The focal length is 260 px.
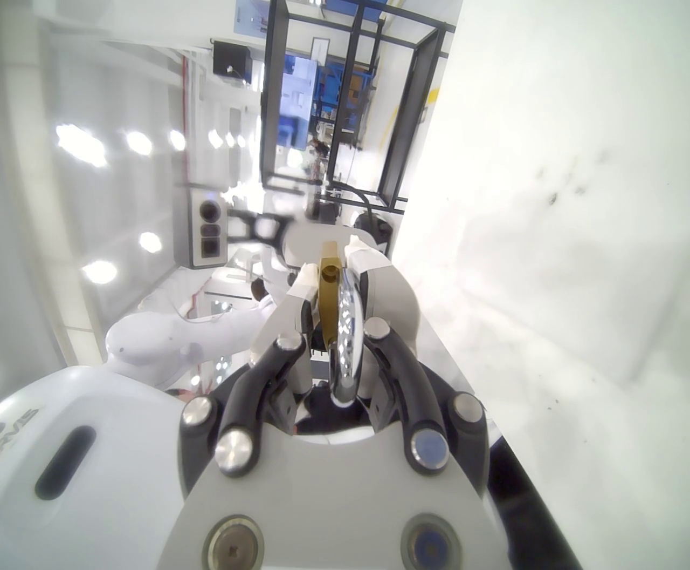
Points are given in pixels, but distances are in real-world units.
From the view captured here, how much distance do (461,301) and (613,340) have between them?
0.596 feet

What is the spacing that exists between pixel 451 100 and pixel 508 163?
0.746 feet

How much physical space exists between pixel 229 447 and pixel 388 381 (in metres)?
0.046

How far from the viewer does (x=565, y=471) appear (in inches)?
6.97

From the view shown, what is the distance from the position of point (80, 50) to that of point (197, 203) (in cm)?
454.1

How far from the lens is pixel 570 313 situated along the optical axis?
7.64 inches

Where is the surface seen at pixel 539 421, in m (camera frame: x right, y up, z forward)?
(0.167, -0.123, 0.207)

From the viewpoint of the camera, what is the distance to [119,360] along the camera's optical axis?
37.5 centimetres

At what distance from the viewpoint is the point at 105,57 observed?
289.6 centimetres

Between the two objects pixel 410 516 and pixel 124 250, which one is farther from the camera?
pixel 124 250

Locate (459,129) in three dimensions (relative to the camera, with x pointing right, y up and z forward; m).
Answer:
(0.184, 0.226, 0.394)

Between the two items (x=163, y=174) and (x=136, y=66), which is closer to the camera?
(x=136, y=66)

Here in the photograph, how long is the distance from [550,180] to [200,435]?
304 mm

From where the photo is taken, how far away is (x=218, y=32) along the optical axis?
10.921ft

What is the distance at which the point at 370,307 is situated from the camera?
0.099m

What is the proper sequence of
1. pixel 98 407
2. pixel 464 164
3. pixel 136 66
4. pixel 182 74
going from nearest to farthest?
pixel 98 407
pixel 464 164
pixel 136 66
pixel 182 74

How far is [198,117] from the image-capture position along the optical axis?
14.237 ft

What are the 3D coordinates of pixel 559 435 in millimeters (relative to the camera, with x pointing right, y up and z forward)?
(169, -124, 187)

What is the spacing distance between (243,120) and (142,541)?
5.684 m

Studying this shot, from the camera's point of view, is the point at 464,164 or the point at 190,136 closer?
the point at 464,164

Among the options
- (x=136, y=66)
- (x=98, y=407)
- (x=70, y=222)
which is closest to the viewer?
(x=98, y=407)

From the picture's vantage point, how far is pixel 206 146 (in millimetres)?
4673

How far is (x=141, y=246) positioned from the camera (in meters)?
4.070
